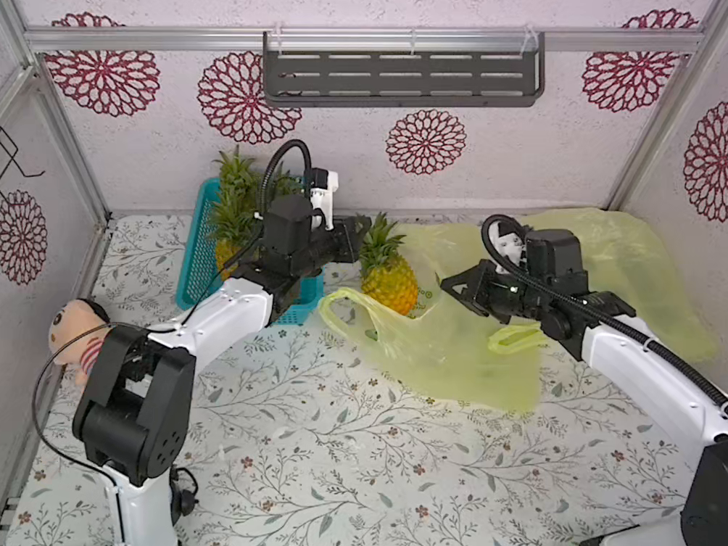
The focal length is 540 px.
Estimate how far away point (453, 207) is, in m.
1.285
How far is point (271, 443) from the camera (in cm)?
90.1
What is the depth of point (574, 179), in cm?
122.9
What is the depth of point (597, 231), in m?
1.122
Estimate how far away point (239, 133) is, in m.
1.122
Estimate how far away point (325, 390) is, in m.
0.968
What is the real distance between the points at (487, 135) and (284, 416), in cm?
70.2
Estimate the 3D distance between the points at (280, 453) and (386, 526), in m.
0.202
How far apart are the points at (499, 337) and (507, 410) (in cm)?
12.5
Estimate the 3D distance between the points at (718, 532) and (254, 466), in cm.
63.0
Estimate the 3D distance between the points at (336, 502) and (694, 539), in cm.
49.9
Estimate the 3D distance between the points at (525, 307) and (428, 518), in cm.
36.5
